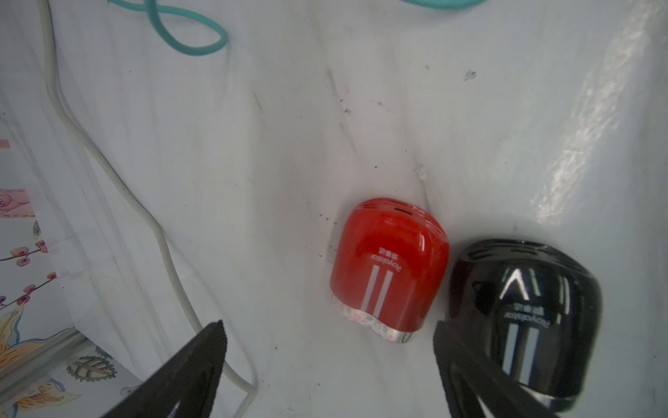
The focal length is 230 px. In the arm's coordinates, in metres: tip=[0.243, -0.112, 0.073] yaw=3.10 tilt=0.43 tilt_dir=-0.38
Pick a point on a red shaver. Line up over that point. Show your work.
Red shaver: at (390, 263)
Spot straight below the gripper: (356, 285)
Offset right in the image ≈ 0.016 m
Offset up in the image ≈ 0.016 m
Image right, in the arm's axes = (cos(yaw), sin(yaw)) = (cos(3.10), sin(3.10)) = (-0.999, 0.042)
Image up, in the arm's axes = (-sin(yaw), cos(yaw)) = (-0.042, -0.999)
Move = offset right × image right + offset up × image up = 0.016 × (-0.999, 0.042) + 0.016 × (-0.042, -0.999) = (-0.017, -0.015) m
New position = tip + move = (0.243, -0.112) + (-0.017, -0.015) = (0.226, -0.127) m
Distance to move = √((-0.017)² + (-0.015)²) = 0.023 m
Already lined up (within 0.02 m)? 0.023 ≥ 0.02, so no
